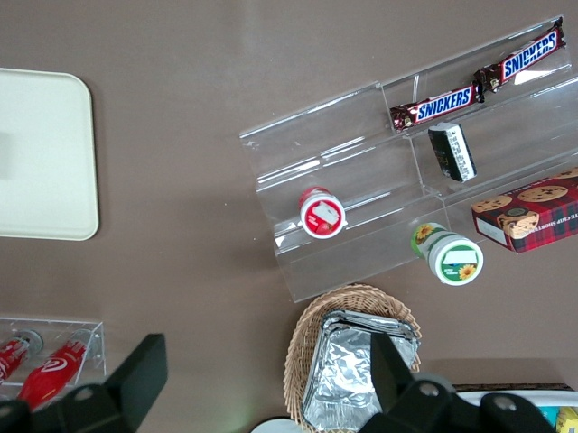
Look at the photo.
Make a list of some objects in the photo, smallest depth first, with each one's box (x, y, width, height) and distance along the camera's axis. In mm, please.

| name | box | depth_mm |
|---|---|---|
| white green-lidded container | [411, 223, 72, 63] | 359 |
| white red-lidded container | [299, 187, 47, 52] | 406 |
| chocolate bar | [390, 82, 93, 50] | 501 |
| foil-wrapped package | [302, 310, 117, 121] | 572 |
| clear plastic tray | [240, 20, 338, 281] | 586 |
| wicker basket | [284, 284, 138, 148] | 622 |

